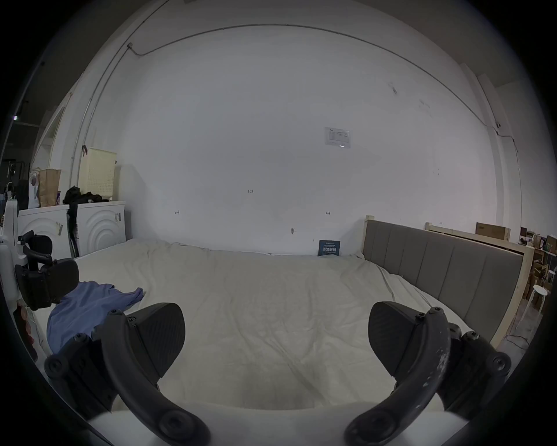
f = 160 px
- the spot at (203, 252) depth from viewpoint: 1067 millimeters
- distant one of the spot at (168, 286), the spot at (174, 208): the spot at (174, 208)
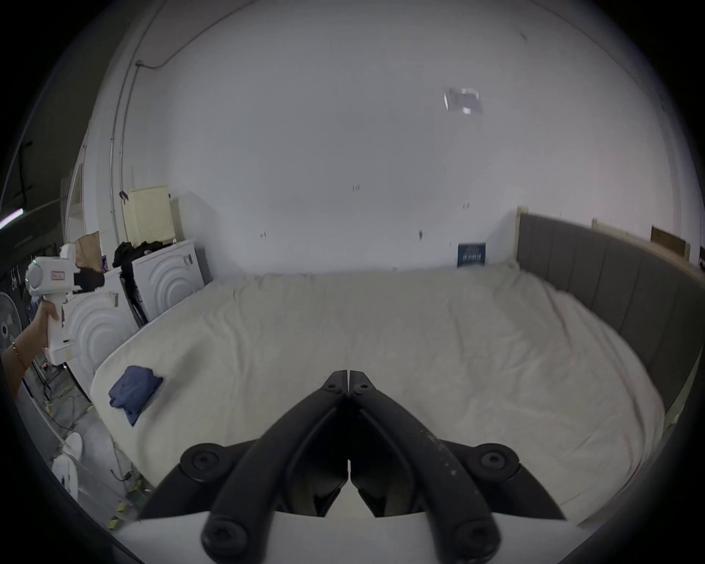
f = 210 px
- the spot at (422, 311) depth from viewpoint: 660 millimeters
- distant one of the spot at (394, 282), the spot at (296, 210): the spot at (296, 210)
